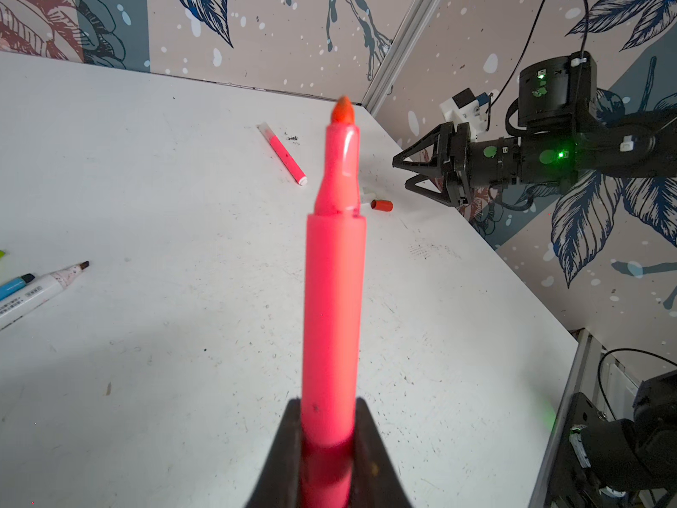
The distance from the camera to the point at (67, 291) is 218 millimeters.
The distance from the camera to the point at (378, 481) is 58 millimeters.
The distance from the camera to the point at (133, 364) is 213 millimeters.
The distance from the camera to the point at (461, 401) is 350 millimeters.
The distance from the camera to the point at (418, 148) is 404 millimeters.
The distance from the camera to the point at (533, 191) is 620 millimeters.
